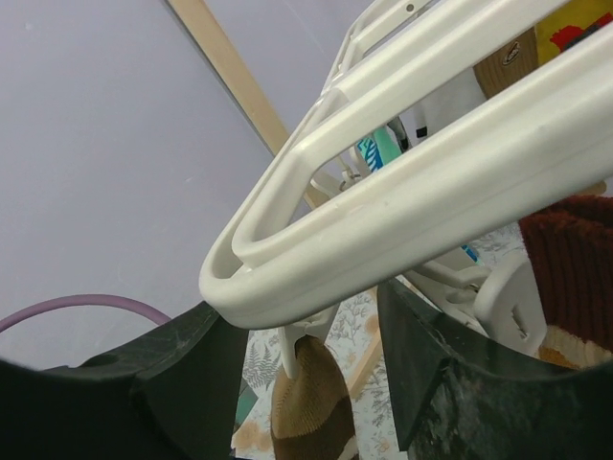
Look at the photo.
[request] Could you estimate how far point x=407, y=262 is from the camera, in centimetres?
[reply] Looks like 8.4 centimetres.
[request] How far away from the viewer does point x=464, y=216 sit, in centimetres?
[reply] I'd say 7.6 centimetres.
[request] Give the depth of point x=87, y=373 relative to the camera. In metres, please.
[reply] 0.060 metres.
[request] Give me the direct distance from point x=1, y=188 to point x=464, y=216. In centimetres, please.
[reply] Somewhere around 64.5 centimetres.
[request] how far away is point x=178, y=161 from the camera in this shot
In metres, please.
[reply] 0.725 metres from the camera.
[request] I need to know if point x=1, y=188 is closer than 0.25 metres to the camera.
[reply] No.
